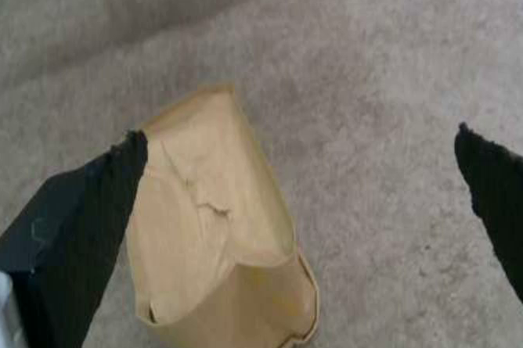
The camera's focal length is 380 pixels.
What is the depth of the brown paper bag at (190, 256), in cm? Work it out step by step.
True span ~ 9.6 cm
Edges: (133, 279), (291, 218)
Apparent span = sqrt((291 - 133)**2 + (279 - 218)**2) = 169 px
Depth = focal length * true span / apparent span = 380 * 9.6 / 169 = 21.6 cm
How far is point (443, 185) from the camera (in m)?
0.30
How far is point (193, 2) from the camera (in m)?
0.52
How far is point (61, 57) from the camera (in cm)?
47.7
